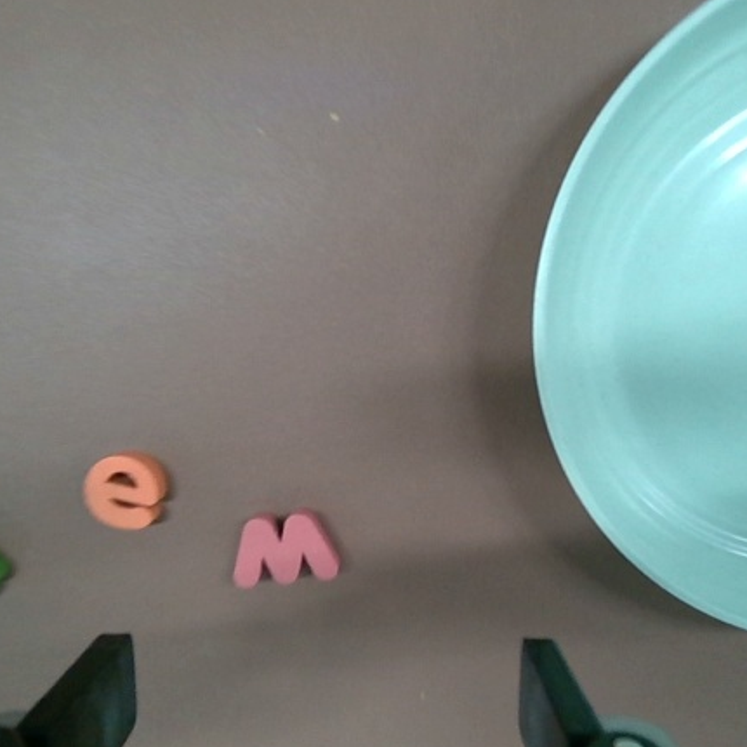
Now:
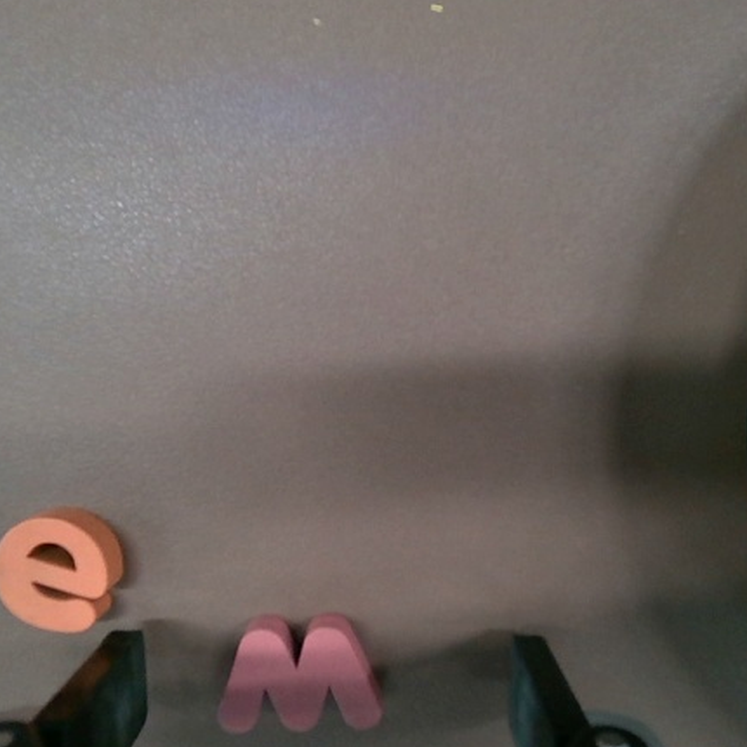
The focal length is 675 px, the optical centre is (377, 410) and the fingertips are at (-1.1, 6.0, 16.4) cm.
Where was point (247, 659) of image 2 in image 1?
[249, 541]
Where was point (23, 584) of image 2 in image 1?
[104, 500]
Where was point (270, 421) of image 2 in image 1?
[252, 387]
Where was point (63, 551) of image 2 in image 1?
[128, 477]
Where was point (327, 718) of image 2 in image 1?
[303, 574]
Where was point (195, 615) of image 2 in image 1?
[215, 514]
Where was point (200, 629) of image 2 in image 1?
[218, 524]
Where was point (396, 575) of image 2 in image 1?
[342, 482]
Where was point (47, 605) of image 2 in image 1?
[120, 512]
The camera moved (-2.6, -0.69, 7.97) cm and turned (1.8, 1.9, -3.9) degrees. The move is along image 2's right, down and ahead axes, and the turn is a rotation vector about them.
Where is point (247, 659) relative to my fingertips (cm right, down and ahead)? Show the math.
In image 1: (249, 541)
Lens distortion: small
Corrected for the turn = (249, 541) rotated by (-1.8, -1.9, 3.9) degrees = (215, 554)
Parallax in y = 554 − 659 = -105 px
Pixels from centre = 554 − 410 = 144 px
Depth = (focal length × move down − pixels from centre × move ahead) / parallax = (675 × (-0.69) − 144 × 7.97) / (-105) = (-465.75 − 1147.68) / (-105) = -1613.43 / (-105) = 15.4 cm
Right of the camera = (x − centre x) × depth / focal length = (247 − 377) × 15.4 / 675 = -3.0 cm
Down from the camera = (y − centre y) × depth / focal length = (659 − 410) × 15.4 / 675 = 5.7 cm
Offset = (right, down, depth) − fingertips = (-3.0, 5.7, 15.4) − (-1.1, 6.0, 16.4) = (-1.9, -0.3, -1.0) cm
Between the fingers? yes
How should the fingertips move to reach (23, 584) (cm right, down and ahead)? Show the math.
In image 1: (104, 500)
Lens distortion: small
Corrected for the turn = (104, 500) rotated by (-1.8, -1.9, 3.9) degrees = (70, 503)
Parallax in y = 503 − 584 = -81 px
Pixels from centre = 503 − 410 = 93 px
Depth = (focal length × move down − pixels from centre × move ahead) / parallax = (675 × (-0.69) − 93 × 7.97) / (-81) = (-465.75 − 741.21) / (-81) = -1206.96 / (-81) = 14.9 cm
Right of the camera = (x − centre x) × depth / focal length = (23 − 377) × 14.9 / 675 = -7.8 cm
Down from the camera = (y − centre y) × depth / focal length = (584 − 410) × 14.9 / 675 = 3.8 cm
Offset = (right, down, depth) − fingertips = (-7.8, 3.8, 14.9) − (-1.1, 6.0, 16.4) = (-6.7, -2.2, -1.5) cm
Between the fingers? no
